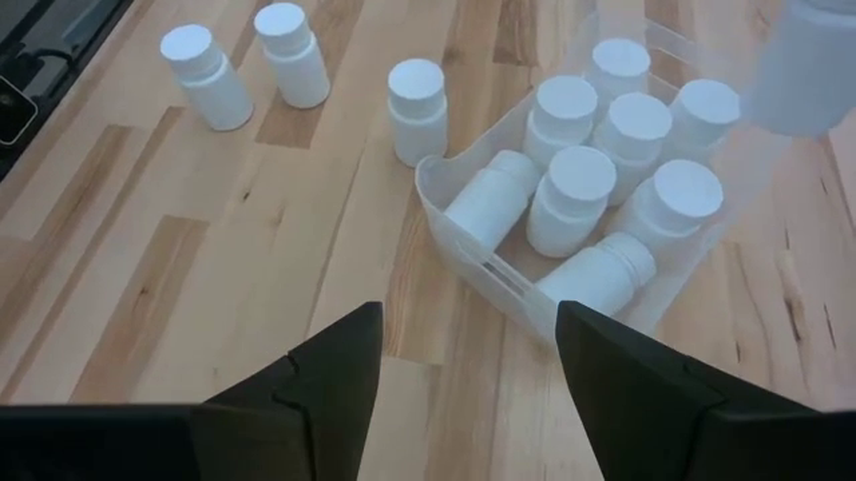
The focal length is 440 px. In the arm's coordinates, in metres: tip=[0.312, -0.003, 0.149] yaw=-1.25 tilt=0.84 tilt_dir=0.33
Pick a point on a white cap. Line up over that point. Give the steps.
White cap: pixel (417, 79)
Going straight down, the gripper lands at: (451, 404)
Offset right in the image ≈ -0.019 m
Offset up in the image ≈ 0.184 m
Image right, in the arm's axes = (cos(yaw), sin(yaw)) = (cos(-1.25), sin(-1.25)) = (0.315, -0.949)
Image up, in the arm's axes = (-sin(yaw), cos(yaw)) = (0.949, 0.315)
Move = offset right * image right + offset up * image up = -0.019 * (0.315, -0.949) + 0.184 * (0.949, 0.315) = (0.169, 0.076) m
Target = tip + move = (0.312, -0.003) + (0.169, 0.076) = (0.481, 0.073) m
Distance to move = sqrt(0.169^2 + 0.076^2) = 0.185 m
Lined up already (within 0.02 m)? 0.185 >= 0.02, so no
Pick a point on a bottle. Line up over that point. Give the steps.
Bottle: pixel (206, 75)
Going straight down, the gripper lands at: (451, 404)
Offset right in the image ≈ -0.171 m
Offset up in the image ≈ 0.213 m
Image right, in the arm's axes = (cos(yaw), sin(yaw)) = (cos(-1.25), sin(-1.25)) = (0.315, -0.949)
Image up, in the arm's axes = (-sin(yaw), cos(yaw)) = (0.949, 0.315)
Move = offset right * image right + offset up * image up = -0.171 * (0.315, -0.949) + 0.213 * (0.949, 0.315) = (0.148, 0.229) m
Target = tip + move = (0.312, -0.003) + (0.148, 0.229) = (0.460, 0.226) m
Distance to move = sqrt(0.148^2 + 0.229^2) = 0.273 m
Lined up already (within 0.02 m)? 0.273 >= 0.02, so no
